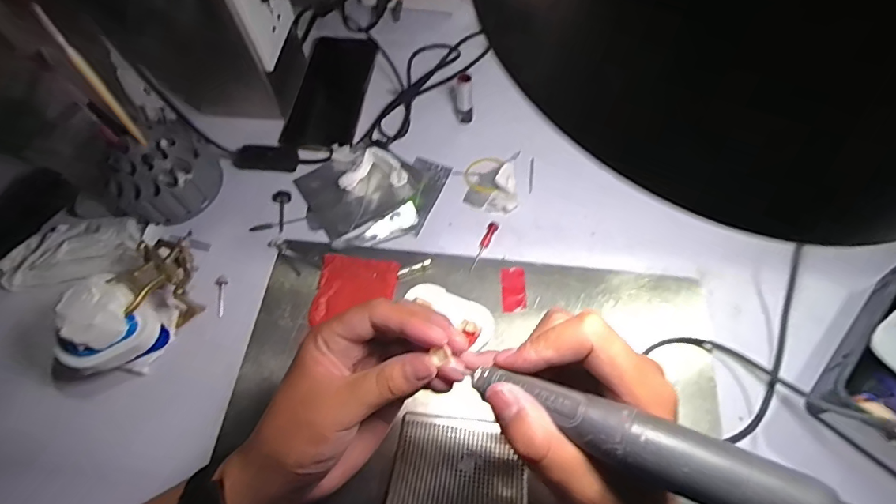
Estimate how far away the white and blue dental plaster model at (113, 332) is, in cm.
40.1
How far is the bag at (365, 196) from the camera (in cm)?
48.7
